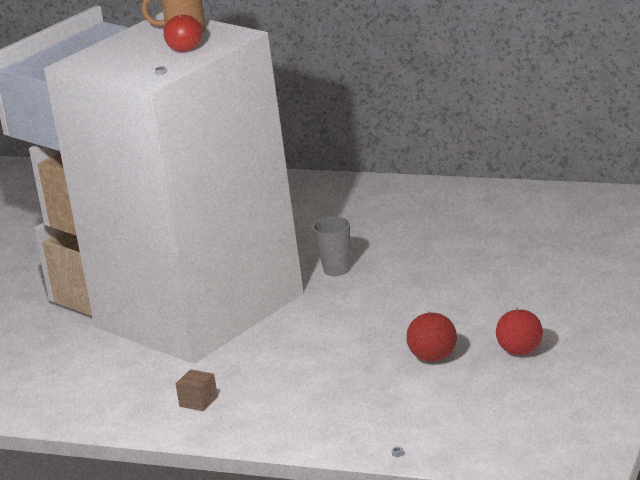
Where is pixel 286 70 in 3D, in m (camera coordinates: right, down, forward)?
(-0.067, -0.337, 3.844)

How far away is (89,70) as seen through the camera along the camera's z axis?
10.456 feet

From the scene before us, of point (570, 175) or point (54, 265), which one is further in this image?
point (570, 175)

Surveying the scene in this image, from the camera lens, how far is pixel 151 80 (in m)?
3.115

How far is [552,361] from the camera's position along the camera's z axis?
316.2 centimetres

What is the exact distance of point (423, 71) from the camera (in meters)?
3.742

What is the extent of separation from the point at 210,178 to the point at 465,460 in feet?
2.158

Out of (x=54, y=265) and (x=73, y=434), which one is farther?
(x=54, y=265)

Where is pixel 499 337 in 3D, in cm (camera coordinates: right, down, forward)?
(29.5, 16.0, 317.1)

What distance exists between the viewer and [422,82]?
12.318 feet

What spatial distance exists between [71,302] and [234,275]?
0.354 metres

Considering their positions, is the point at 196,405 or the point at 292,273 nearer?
the point at 196,405

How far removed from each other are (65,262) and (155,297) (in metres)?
0.248

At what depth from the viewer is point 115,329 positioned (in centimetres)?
340.6

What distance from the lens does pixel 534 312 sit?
331.1cm

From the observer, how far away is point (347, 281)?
348.9cm
